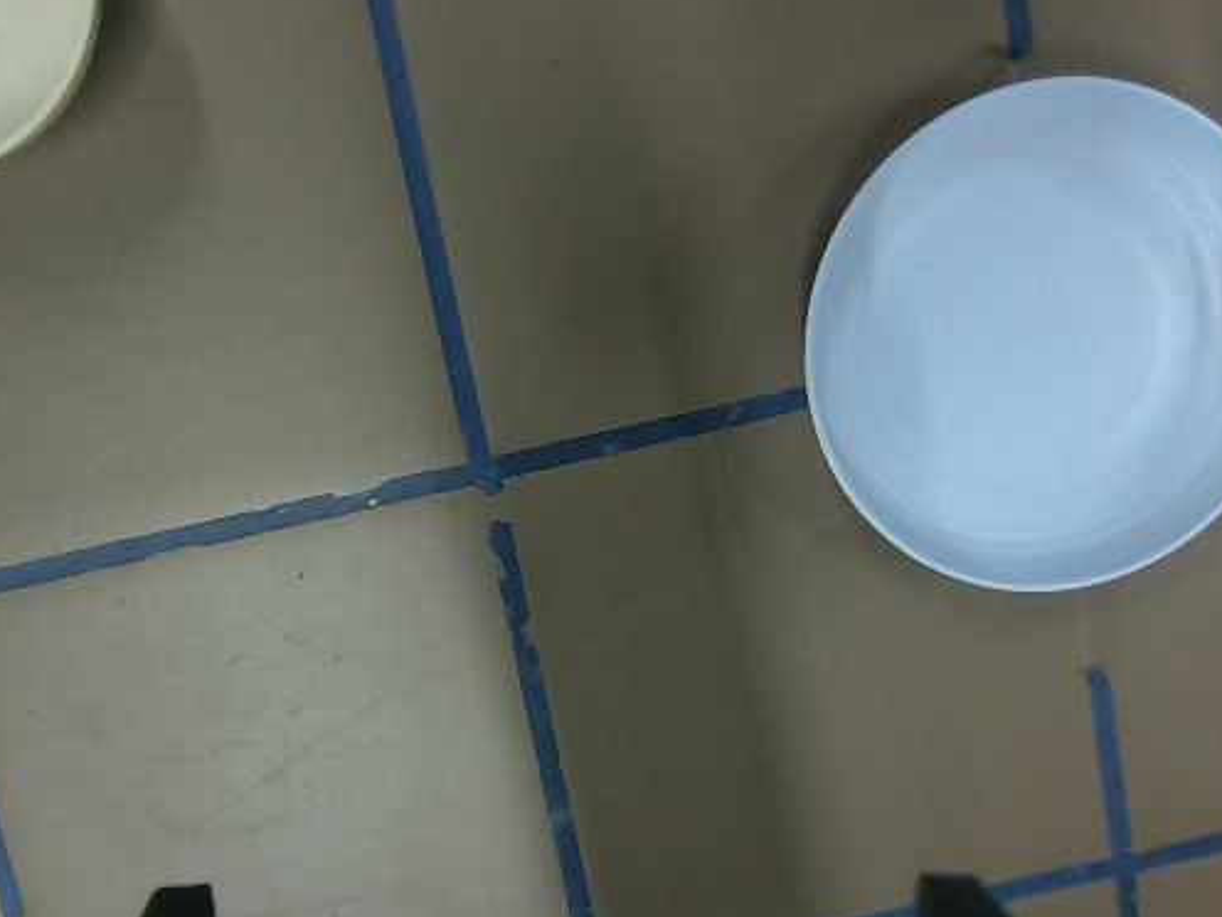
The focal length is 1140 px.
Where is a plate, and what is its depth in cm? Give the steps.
Location: (1028, 331)
Endpoints: (1027, 82), (1027, 590)
Span in pixels = 590 - 82 = 508 px
True span: about 19.9 cm
Distance = focal length * true span / span in pixels = 1140 * 19.9 / 508 = 44.7 cm
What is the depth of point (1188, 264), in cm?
46.4
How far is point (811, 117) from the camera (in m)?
0.456
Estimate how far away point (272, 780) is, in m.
0.492
